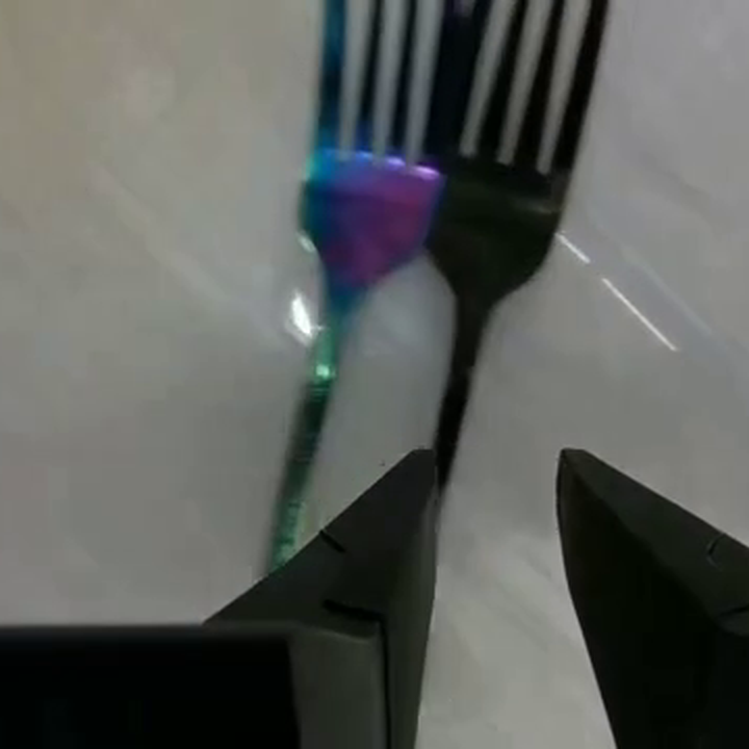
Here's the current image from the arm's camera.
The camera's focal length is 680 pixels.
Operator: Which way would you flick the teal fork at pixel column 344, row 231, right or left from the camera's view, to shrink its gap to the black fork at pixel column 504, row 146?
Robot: right
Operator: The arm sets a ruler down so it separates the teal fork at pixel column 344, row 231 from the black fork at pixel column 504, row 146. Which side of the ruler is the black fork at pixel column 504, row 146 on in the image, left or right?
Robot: right
